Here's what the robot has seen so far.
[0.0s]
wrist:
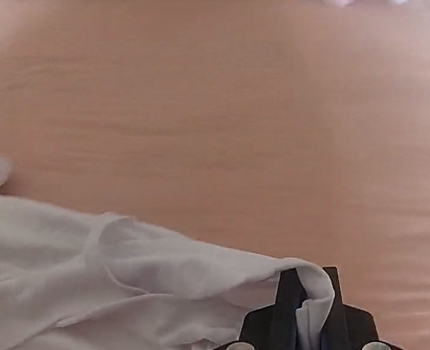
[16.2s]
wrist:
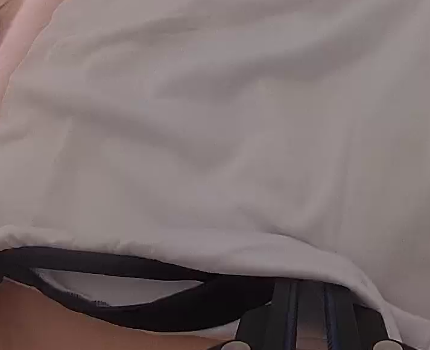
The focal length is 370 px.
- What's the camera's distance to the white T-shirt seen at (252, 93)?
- Approx. 14.6 centimeters
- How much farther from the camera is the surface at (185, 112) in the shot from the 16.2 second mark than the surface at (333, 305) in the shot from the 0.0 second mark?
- 6.8 centimeters
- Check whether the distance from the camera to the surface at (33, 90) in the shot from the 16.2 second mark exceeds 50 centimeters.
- Nope
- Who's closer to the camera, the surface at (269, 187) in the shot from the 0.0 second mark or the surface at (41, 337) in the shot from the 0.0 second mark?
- The surface at (41, 337) in the shot from the 0.0 second mark
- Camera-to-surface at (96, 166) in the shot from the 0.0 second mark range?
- Approx. 32.5 centimeters
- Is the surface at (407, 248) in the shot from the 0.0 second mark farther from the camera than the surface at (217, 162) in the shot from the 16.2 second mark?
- Yep
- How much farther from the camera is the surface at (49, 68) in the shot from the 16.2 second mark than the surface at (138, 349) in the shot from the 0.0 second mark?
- 3.6 centimeters
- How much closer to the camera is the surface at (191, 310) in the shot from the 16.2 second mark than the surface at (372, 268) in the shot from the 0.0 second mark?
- 12.6 centimeters
